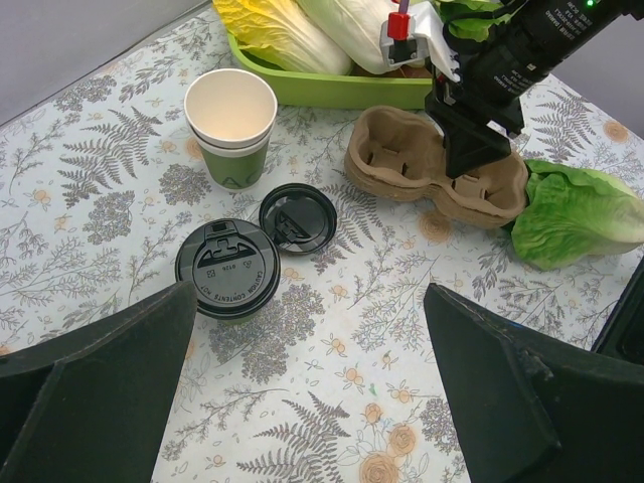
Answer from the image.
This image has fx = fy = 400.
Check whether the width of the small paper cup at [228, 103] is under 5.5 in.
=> yes
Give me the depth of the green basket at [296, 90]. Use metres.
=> around 0.492 m
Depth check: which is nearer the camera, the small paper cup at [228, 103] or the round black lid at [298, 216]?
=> the small paper cup
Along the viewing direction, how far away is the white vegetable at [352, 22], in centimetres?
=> around 44.0 cm
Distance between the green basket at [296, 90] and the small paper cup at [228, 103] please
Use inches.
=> around 5.1 in
